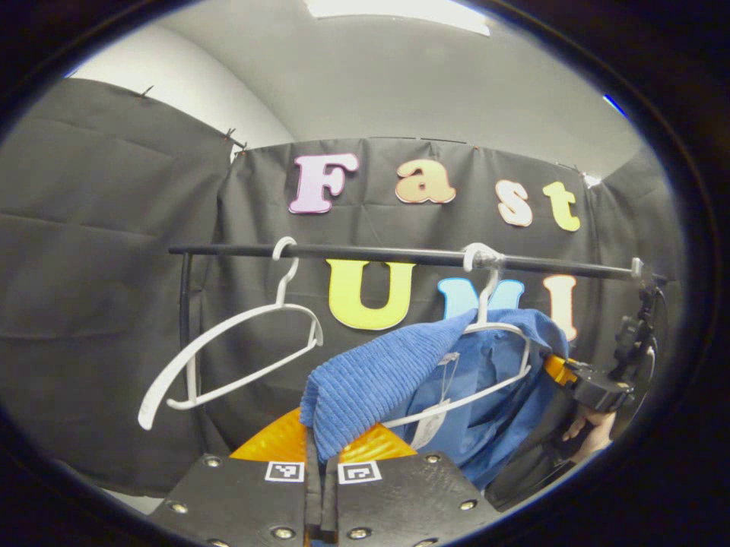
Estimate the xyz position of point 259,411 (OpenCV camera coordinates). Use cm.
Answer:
(-42.5, 68.7, 81.8)

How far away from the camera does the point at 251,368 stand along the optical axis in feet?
2.780

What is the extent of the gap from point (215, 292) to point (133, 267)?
39.2cm

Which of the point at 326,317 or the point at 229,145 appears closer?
the point at 326,317

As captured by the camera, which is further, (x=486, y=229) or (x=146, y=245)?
(x=486, y=229)

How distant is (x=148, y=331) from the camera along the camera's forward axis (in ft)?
2.033

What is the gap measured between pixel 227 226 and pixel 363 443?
1124 mm

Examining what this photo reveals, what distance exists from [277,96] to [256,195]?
5.988ft

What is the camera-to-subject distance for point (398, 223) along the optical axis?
38.46 inches

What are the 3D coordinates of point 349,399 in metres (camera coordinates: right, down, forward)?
(-0.005, 0.064, 0.095)

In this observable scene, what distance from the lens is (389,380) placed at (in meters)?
0.107

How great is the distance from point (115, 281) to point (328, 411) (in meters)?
0.946

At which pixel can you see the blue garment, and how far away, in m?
(383, 372), 0.111 m

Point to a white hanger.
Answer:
(489, 365)

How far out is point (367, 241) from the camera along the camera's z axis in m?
0.964

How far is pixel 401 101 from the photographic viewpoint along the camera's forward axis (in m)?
1.758

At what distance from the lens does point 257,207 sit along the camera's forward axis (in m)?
1.003

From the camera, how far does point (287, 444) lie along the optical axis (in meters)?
0.075
